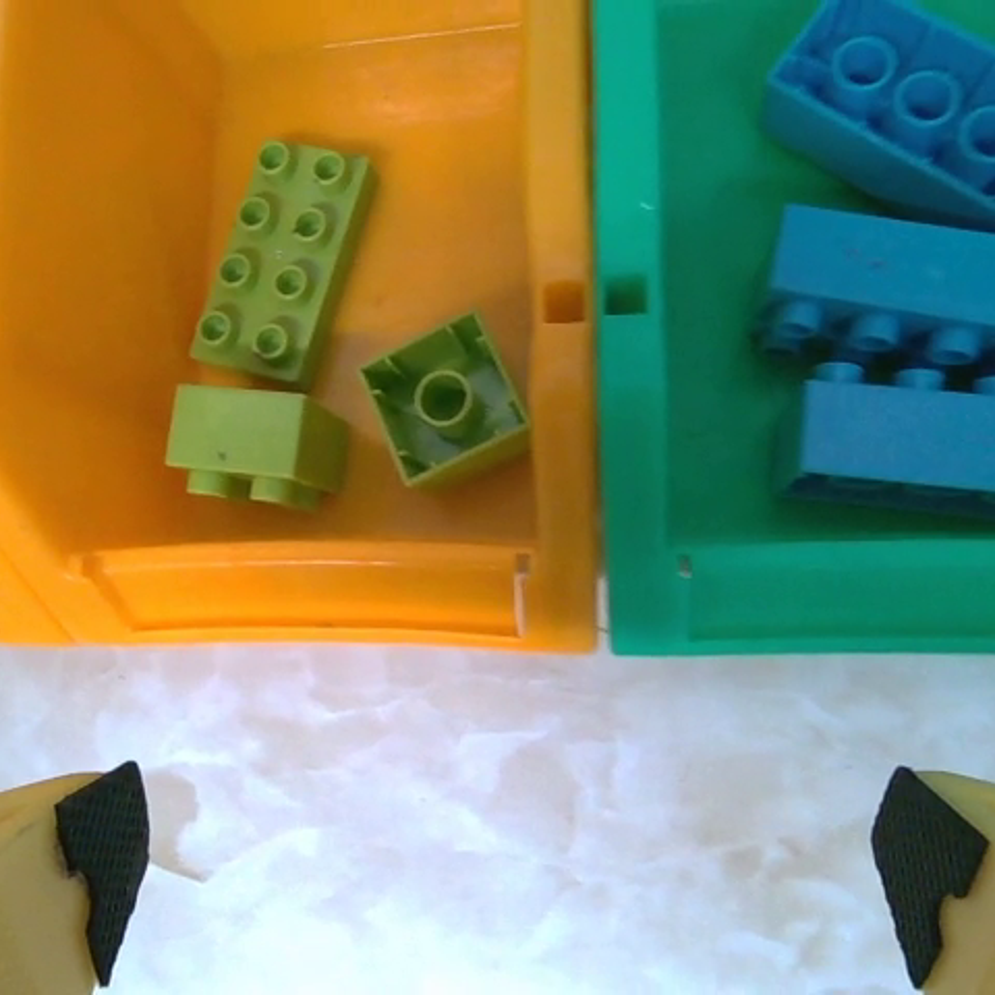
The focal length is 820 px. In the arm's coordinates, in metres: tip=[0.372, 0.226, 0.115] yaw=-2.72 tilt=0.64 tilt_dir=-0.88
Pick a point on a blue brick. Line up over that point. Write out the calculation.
Blue brick: at (954, 133)
Where the gripper would land: (588, 725)
Gap right in the picture ~ 0.086 m
Gap up in the picture ~ 0.130 m
Picture right, in the arm's axes = (cos(yaw), sin(yaw)) = (cos(-2.72), sin(-2.72)) = (-0.912, -0.409)
Picture up, in the arm's axes = (-sin(yaw), cos(yaw)) = (0.409, -0.912)
Move = gap right * picture right + gap up * picture up = 0.086 * (-0.912, -0.409) + 0.130 * (0.409, -0.912) = (-0.025, -0.154) m
Goal = tip + move = (0.372, 0.226) + (-0.025, -0.154) = (0.347, 0.072) m
Distance to move = sqrt((-0.025)**2 + (-0.154)**2) = 0.156 m
Lined up before the move (within 0.02 m)? 0.156 >= 0.02, so no
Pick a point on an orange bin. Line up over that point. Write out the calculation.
Orange bin: at (83, 135)
Where the gripper would land: (588, 725)
Gap right in the picture ~ -0.105 m
Gap up in the picture ~ 0.130 m
Picture right, in the arm's axes = (cos(yaw), sin(yaw)) = (cos(-2.72), sin(-2.72)) = (-0.912, -0.409)
Picture up, in the arm's axes = (-sin(yaw), cos(yaw)) = (0.409, -0.912)
Move = gap right * picture right + gap up * picture up = -0.105 * (-0.912, -0.409) + 0.130 * (0.409, -0.912) = (0.149, -0.076) m
Goal = tip + move = (0.372, 0.226) + (0.149, -0.076) = (0.521, 0.150) m
Distance to move = sqrt(0.149**2 + (-0.076)**2) = 0.167 m
Lined up before the move (within 0.02 m)? 0.167 >= 0.02, so no
